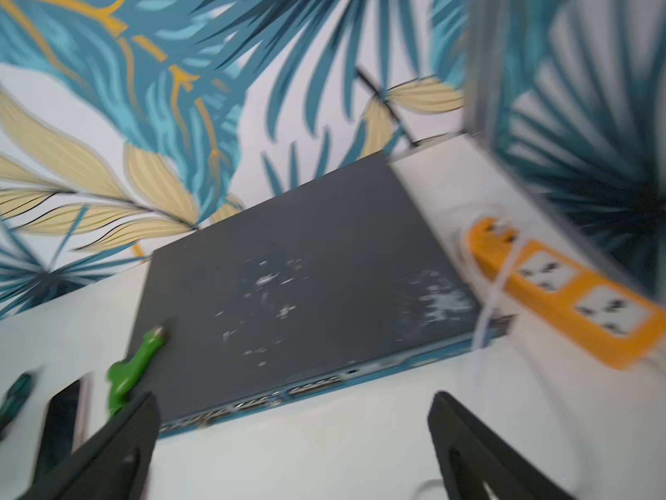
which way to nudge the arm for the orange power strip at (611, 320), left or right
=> Right
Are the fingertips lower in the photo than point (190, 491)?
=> No
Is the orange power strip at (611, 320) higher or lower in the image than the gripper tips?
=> Higher
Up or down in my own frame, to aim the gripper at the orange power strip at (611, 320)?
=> Down
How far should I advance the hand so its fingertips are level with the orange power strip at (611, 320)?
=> Approx. 12.1 centimetres
